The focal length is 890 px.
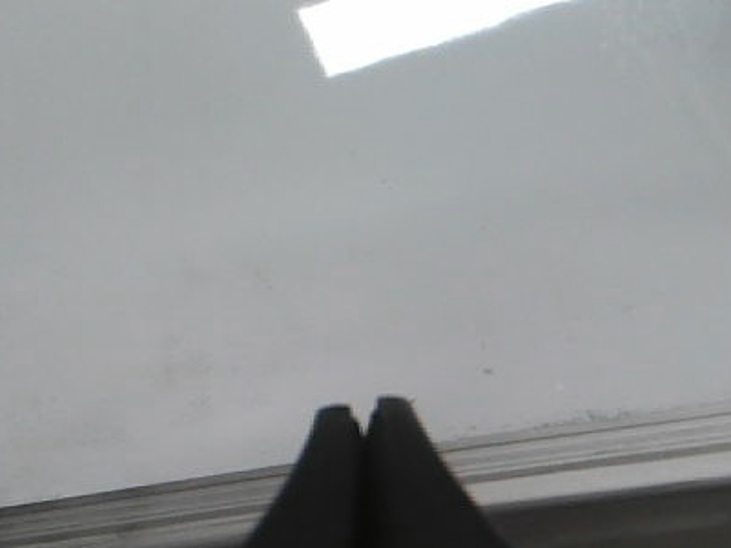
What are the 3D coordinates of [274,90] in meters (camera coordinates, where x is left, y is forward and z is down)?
(0.028, 0.269, -0.056)

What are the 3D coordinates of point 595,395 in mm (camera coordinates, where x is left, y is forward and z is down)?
(-60, 235, 32)

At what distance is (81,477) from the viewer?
26.3cm

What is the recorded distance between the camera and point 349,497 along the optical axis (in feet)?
0.296

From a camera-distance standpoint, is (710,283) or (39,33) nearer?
(710,283)

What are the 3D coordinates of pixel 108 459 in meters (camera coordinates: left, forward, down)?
(0.074, 0.262, 0.053)

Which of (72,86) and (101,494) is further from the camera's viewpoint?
(72,86)

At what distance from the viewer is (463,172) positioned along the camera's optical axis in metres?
0.253

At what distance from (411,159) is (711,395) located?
102 millimetres

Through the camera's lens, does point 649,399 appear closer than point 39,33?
Yes

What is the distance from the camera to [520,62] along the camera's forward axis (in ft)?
0.833

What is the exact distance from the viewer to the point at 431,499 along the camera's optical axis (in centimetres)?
8.9

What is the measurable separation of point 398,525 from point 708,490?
0.164 m

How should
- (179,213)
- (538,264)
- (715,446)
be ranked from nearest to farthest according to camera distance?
(715,446), (538,264), (179,213)

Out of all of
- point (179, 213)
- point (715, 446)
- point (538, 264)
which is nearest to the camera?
point (715, 446)

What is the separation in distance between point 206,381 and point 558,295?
10.3cm

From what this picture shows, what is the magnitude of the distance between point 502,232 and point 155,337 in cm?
10.6

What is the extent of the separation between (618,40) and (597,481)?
4.73 inches

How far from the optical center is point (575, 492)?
229 millimetres

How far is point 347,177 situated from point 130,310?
76mm

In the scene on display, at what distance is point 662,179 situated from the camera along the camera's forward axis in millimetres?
240

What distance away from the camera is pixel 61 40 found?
0.286 m

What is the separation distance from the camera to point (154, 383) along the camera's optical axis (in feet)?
0.862
